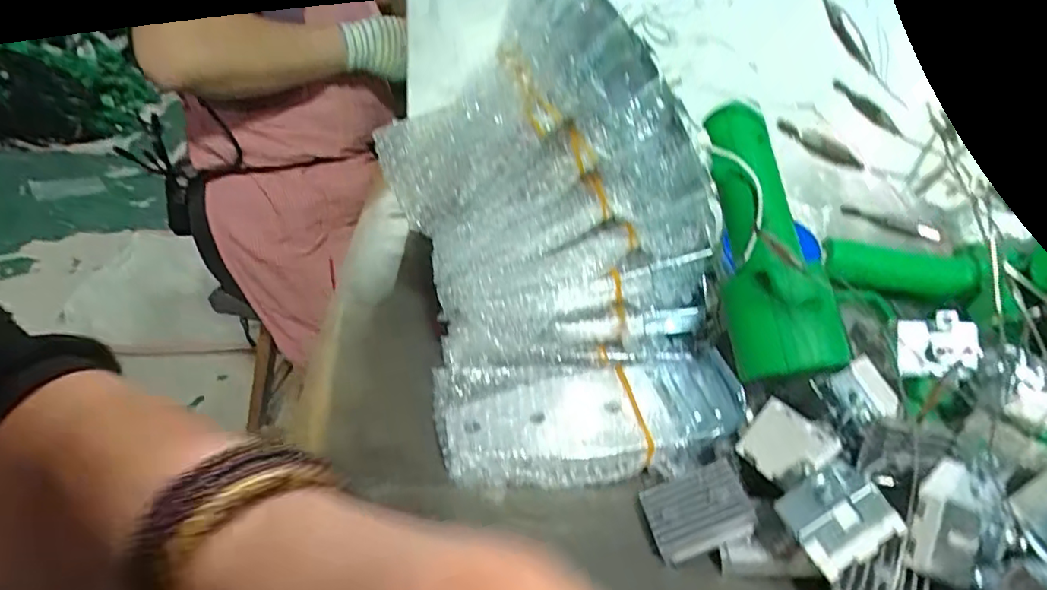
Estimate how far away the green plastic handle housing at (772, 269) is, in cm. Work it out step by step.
Edges: (721, 105), (801, 374)
Physical size ≈ 14.5 cm
Size in the image = √((801 − 721)² + (374 − 105)²) = 281 px
Focal length ≈ 590 px
Distance = focal length × physical size / size in the image = 590 × 14.5 / 281 = 30.4 cm
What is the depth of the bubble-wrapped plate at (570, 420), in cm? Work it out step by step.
Edges: (436, 432), (745, 411)
Physical size ≈ 16.9 cm
Size in the image = √((745 − 436)² + (432 − 411)²) = 310 px
Distance = focal length × physical size / size in the image = 590 × 16.9 / 310 = 32.2 cm
